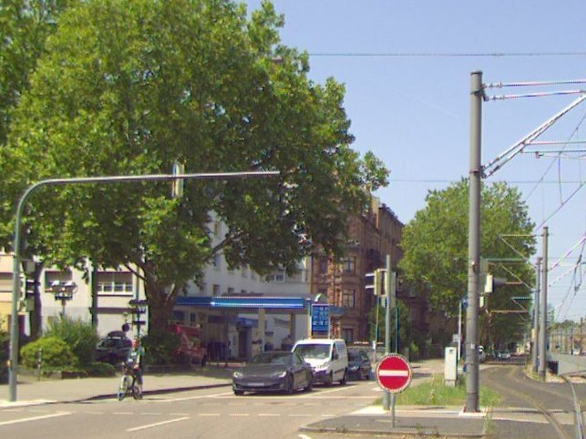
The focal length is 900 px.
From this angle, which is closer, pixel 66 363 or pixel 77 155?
pixel 66 363

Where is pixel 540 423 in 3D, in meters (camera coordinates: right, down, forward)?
(4.75, 3.73, 16.70)

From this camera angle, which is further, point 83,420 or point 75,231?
point 75,231

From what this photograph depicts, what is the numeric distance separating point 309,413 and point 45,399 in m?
8.84

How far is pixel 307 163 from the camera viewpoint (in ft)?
153

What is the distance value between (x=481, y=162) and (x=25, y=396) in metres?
13.8

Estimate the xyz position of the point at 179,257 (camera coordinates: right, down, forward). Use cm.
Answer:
(-507, 169, 4049)

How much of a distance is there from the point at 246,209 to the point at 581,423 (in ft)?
104

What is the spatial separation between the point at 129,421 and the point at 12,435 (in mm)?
3328

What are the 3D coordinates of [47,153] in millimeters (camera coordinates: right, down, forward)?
(-11087, -2793, 41670)

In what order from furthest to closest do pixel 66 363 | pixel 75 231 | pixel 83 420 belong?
1. pixel 75 231
2. pixel 66 363
3. pixel 83 420

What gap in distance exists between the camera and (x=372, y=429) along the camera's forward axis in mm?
15096

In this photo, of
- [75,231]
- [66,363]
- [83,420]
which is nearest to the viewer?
[83,420]

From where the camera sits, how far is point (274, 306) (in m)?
79.6

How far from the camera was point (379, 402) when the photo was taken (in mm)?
20661

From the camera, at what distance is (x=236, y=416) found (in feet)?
59.7

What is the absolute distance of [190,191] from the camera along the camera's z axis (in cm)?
4424

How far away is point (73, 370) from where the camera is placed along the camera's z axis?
35066 millimetres

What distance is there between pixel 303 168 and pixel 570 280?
22.6 meters

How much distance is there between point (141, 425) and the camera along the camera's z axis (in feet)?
54.1

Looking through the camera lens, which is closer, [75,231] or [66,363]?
[66,363]

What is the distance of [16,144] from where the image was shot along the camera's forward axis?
40.8 m

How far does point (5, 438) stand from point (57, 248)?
25.5 metres
